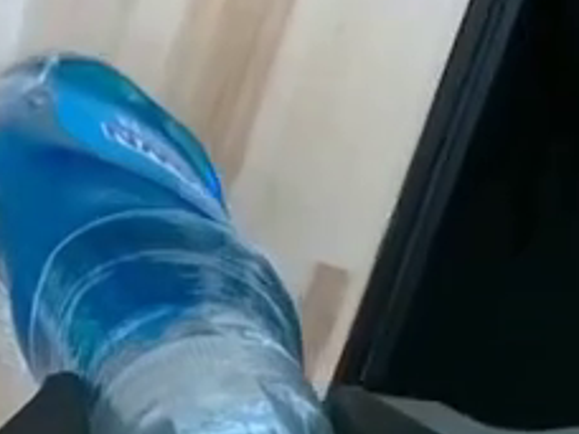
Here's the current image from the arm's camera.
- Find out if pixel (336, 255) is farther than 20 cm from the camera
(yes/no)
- Yes.
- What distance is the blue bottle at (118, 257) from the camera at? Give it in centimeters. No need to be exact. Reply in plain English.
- From the lens, the blue bottle at (118, 257) is about 12 cm away.
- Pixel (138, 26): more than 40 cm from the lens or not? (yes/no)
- No.
